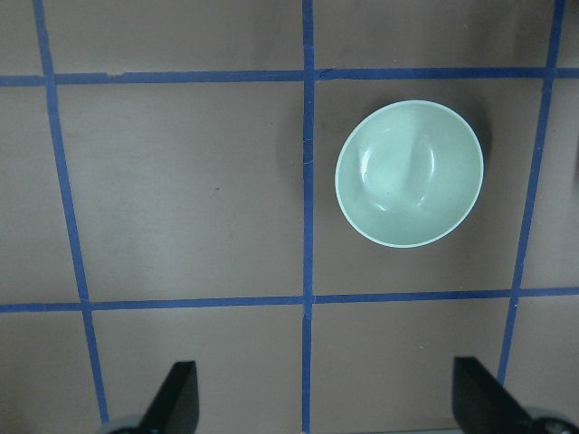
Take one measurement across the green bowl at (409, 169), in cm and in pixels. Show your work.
Actual size: about 13.6 cm
Opposite edges: (355, 228), (463, 119)
Apparent size = sqrt((463 - 355)^2 + (228 - 119)^2) = 153 px
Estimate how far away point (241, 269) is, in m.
0.46
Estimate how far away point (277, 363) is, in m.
0.50
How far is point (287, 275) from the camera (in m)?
0.47
